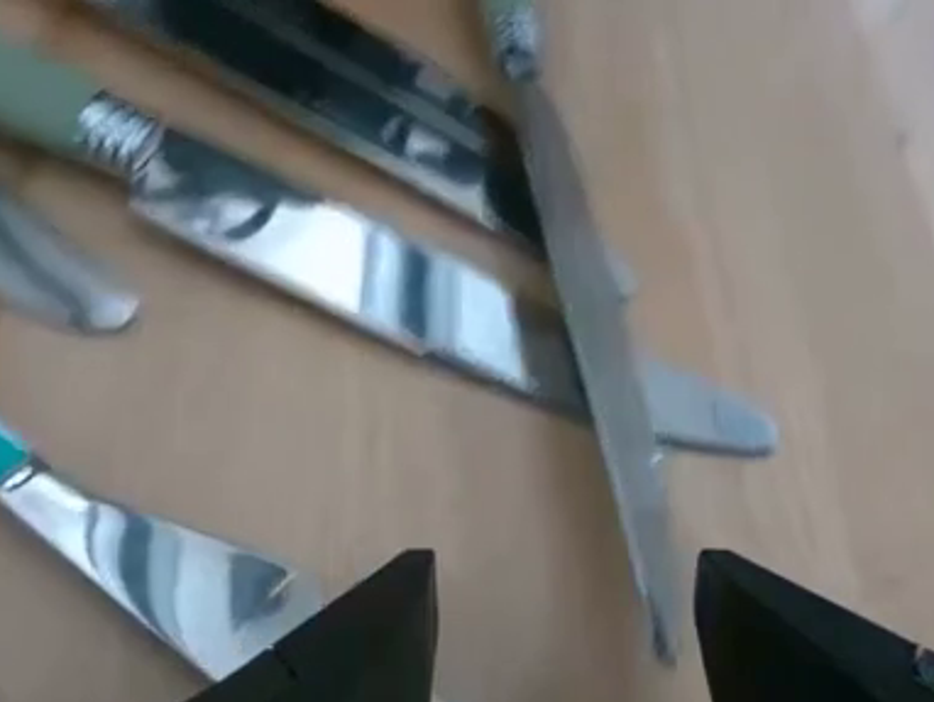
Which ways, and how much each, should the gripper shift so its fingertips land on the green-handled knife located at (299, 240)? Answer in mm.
38 millimeters left, 43 millimeters up, 22 millimeters forward
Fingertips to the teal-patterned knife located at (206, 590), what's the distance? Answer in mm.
47 millimeters
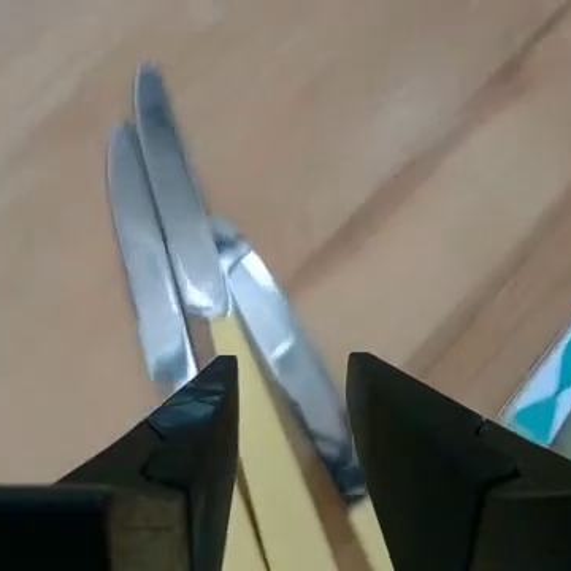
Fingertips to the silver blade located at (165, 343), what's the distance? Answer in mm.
67 millimeters
